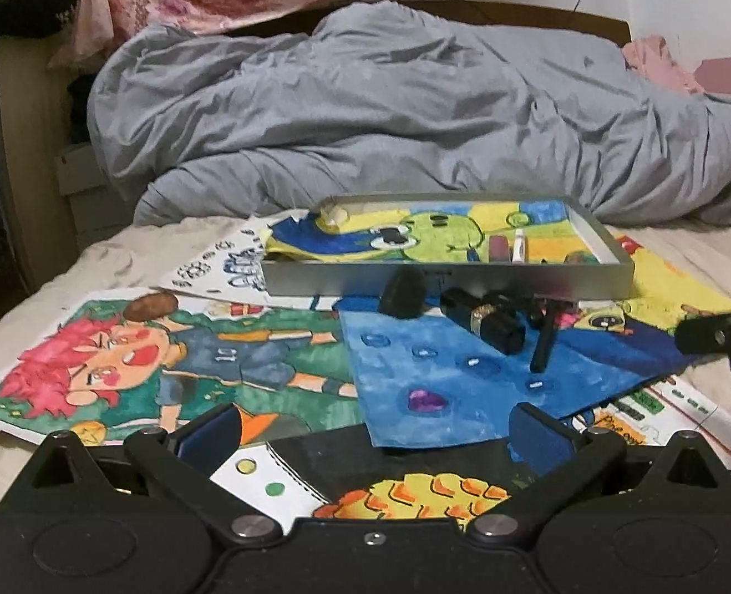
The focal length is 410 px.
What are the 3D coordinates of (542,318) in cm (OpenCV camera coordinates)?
(13.8, 1.7, 30.5)

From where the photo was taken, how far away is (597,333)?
0.935 feet

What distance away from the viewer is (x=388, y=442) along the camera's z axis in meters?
0.206

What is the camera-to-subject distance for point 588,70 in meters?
0.630

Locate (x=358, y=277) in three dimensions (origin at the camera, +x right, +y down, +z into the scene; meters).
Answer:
(-0.006, -0.017, 0.373)

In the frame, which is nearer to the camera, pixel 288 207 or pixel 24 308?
pixel 24 308

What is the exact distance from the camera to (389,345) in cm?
30.7

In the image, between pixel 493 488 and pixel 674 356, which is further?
pixel 674 356

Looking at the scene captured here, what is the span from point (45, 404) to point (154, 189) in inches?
22.28

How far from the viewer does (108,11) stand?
0.817m

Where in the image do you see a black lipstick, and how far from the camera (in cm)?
(487, 320), 29.5 cm

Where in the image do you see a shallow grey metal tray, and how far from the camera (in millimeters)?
(448, 282), 356 millimeters

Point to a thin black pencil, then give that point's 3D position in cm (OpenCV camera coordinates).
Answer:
(541,339), at (12.7, 3.0, 28.1)

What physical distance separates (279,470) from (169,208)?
2.103 ft

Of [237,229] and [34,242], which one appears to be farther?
[34,242]

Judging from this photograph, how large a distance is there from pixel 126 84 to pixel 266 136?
0.403 m

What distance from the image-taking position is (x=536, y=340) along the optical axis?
0.293 metres

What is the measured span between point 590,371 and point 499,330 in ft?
0.237

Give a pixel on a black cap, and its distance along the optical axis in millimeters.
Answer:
[400, 295], 342 millimeters

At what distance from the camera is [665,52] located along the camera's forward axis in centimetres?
88.2

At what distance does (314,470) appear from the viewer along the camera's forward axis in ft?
0.646
